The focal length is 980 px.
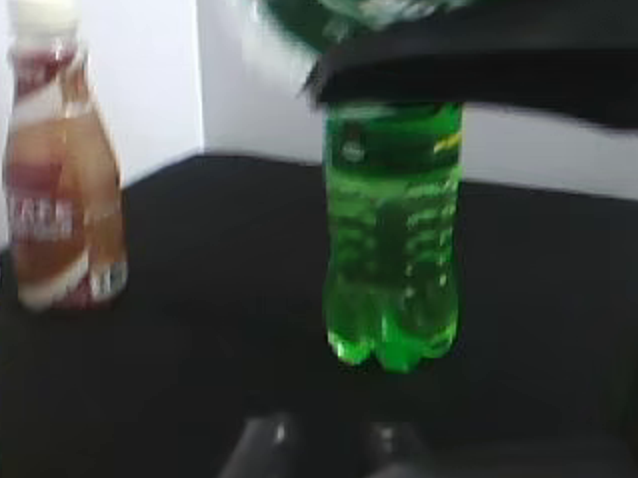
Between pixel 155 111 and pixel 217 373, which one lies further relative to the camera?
pixel 155 111

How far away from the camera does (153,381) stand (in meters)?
0.43

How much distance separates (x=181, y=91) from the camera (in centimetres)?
73.8

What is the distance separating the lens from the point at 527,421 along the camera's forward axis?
1.314 feet

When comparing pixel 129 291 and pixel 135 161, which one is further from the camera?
pixel 135 161

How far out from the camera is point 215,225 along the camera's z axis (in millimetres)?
601

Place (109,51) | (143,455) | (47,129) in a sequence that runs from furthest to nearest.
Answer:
1. (109,51)
2. (47,129)
3. (143,455)

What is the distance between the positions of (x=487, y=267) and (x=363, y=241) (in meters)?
0.15

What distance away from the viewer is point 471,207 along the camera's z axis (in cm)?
63.2

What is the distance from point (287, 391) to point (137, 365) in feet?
0.23

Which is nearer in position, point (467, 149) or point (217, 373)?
point (217, 373)

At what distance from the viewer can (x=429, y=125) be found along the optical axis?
40.0 centimetres

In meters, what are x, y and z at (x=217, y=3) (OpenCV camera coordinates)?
(-0.076, -0.175, 0.729)

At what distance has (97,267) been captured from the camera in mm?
484

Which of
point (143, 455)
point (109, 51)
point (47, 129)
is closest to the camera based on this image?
point (143, 455)

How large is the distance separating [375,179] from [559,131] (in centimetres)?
30.0

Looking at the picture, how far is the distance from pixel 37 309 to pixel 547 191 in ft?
1.13

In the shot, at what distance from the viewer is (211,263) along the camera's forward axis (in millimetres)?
550

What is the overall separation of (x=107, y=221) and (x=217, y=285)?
0.235ft

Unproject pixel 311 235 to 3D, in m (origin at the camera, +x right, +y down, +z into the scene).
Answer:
(-0.005, -0.002, 0.587)

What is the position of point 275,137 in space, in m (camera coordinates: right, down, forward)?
(-0.033, -0.077, 0.738)

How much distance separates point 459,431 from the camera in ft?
1.29

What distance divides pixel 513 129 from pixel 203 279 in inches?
10.45
